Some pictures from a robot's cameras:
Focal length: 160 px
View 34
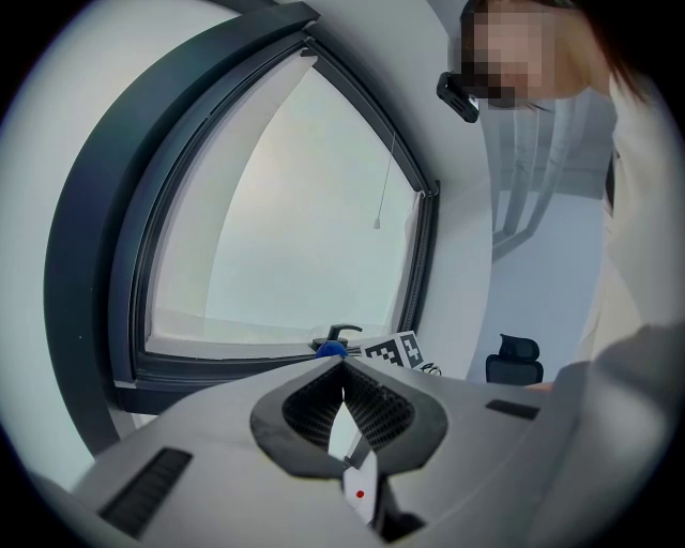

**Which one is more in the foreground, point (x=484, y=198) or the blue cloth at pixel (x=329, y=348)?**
The blue cloth at pixel (x=329, y=348).

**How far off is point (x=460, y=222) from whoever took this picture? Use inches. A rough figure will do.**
About 25 inches.

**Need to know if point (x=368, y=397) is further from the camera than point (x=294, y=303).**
No.

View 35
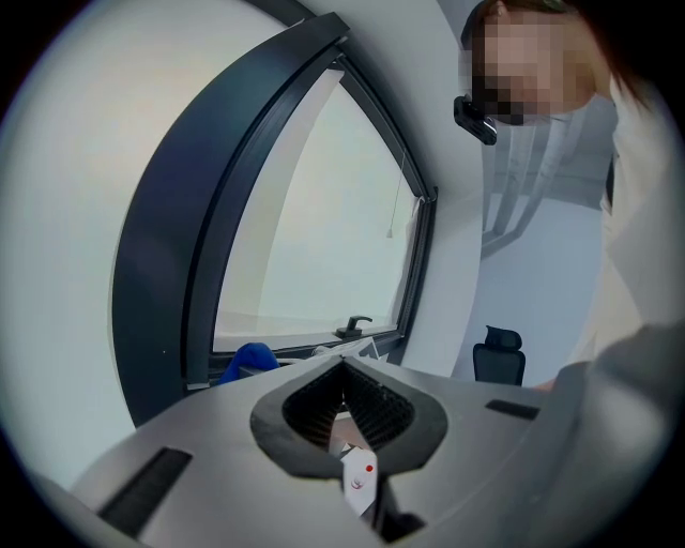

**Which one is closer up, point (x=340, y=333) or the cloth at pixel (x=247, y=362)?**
The cloth at pixel (x=247, y=362).

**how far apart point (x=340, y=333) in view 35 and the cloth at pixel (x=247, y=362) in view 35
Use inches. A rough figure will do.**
About 12 inches.

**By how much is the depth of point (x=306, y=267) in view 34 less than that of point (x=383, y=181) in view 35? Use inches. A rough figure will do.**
7 inches.

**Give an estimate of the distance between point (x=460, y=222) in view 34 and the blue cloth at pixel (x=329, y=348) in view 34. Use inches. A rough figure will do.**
About 30 inches.

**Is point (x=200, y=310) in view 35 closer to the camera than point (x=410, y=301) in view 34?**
Yes.

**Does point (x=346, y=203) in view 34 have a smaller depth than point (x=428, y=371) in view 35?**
Yes.

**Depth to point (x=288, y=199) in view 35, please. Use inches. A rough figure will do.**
About 12 inches.

